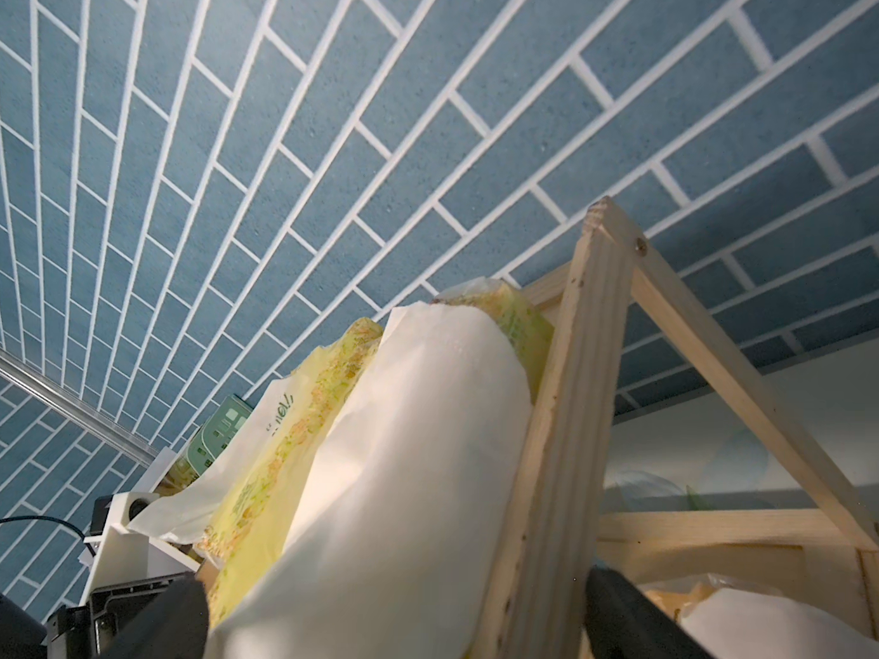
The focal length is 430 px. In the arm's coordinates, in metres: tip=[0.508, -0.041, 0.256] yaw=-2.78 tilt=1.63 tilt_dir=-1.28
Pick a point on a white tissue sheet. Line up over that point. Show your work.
White tissue sheet: pixel (394, 480)
Spot straight below the gripper: (386, 592)
Offset right in the image ≈ 0.014 m
Offset up in the image ≈ 0.013 m
Image right, in the arm's axes = (cos(yaw), sin(yaw)) = (cos(-2.78), sin(-2.78)) = (-0.935, -0.354)
Image up, in the arm's axes = (-sin(yaw), cos(yaw)) = (0.354, -0.935)
Move = offset right * image right + offset up * image up = 0.014 * (-0.935, -0.354) + 0.013 * (0.354, -0.935) = (-0.008, -0.017) m
New position = tip + move = (0.508, -0.041) + (-0.008, -0.017) = (0.500, -0.058) m
Length of the move = sqrt((-0.008)^2 + (-0.017)^2) = 0.019 m
Already lined up (within 0.02 m)? 0.019 < 0.02, so yes
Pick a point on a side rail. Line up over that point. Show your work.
Side rail: pixel (552, 480)
Spot straight below the gripper: (386, 592)
Offset right in the image ≈ 0.039 m
Offset up in the image ≈ 0.014 m
Image right, in the arm's axes = (cos(yaw), sin(yaw)) = (cos(-2.78), sin(-2.78)) = (-0.935, -0.354)
Image up, in the arm's axes = (-sin(yaw), cos(yaw)) = (0.354, -0.935)
Move = offset right * image right + offset up * image up = 0.039 * (-0.935, -0.354) + 0.014 * (0.354, -0.935) = (-0.032, -0.027) m
New position = tip + move = (0.508, -0.041) + (-0.032, -0.027) = (0.476, -0.068) m
Length of the move = sqrt((-0.032)^2 + (-0.027)^2) = 0.042 m
Already lined up (within 0.02 m)? 0.042 >= 0.02, so no
